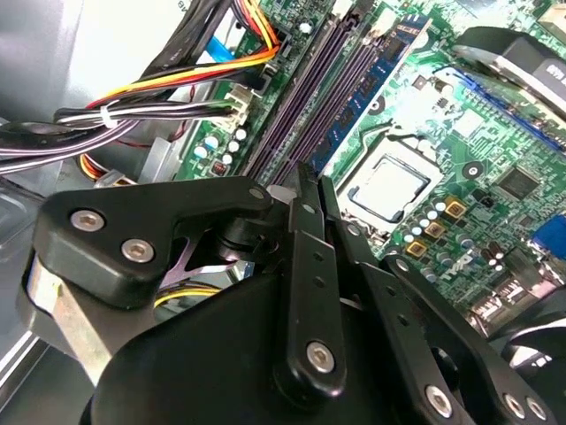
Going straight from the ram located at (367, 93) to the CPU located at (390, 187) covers 7.1 centimetres.
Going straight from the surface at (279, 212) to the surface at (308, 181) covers 3.4 centimetres.
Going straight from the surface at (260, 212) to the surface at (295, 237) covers 1.8 centimetres.
